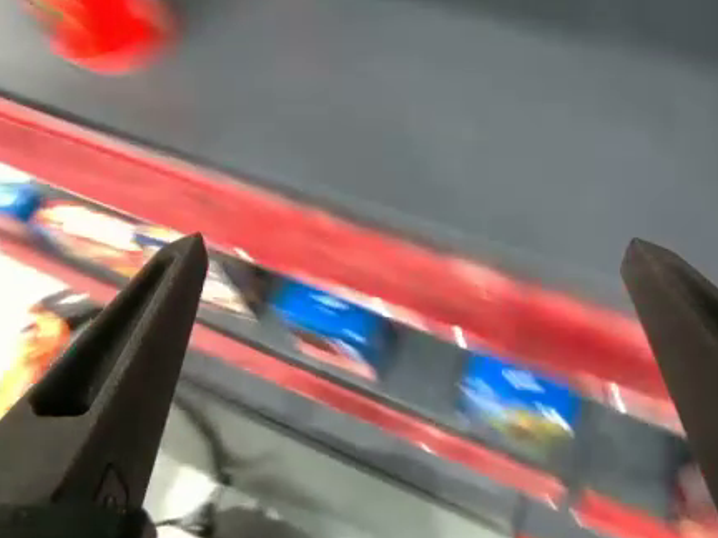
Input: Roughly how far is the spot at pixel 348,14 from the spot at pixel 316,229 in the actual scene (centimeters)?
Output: 14.1 centimeters
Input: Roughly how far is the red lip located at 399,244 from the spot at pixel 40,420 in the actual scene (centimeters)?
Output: 17.4 centimeters
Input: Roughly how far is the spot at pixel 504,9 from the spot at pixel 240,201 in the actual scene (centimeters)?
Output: 17.9 centimeters
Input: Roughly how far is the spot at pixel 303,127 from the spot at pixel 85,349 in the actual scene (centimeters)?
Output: 20.2 centimeters
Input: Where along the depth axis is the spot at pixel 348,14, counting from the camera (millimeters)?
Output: 307 millimeters
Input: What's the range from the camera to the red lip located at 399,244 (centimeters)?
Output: 23.6 centimeters
